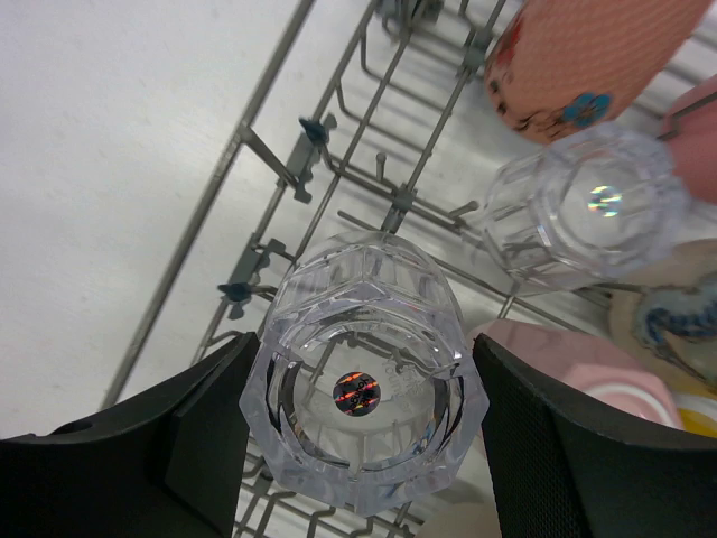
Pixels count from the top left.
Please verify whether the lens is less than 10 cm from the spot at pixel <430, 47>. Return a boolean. False
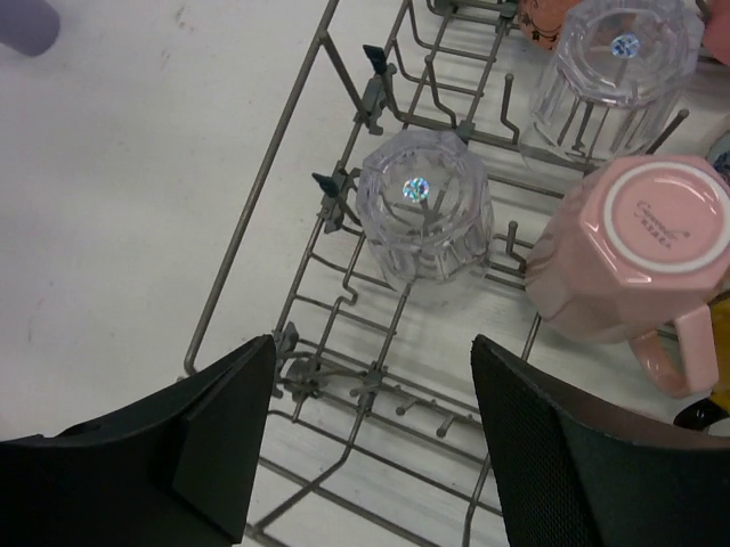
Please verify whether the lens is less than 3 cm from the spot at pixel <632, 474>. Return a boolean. False
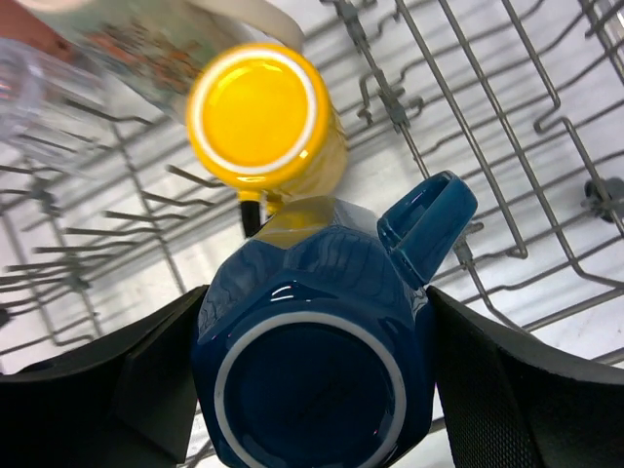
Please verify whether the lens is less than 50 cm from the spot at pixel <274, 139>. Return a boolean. True
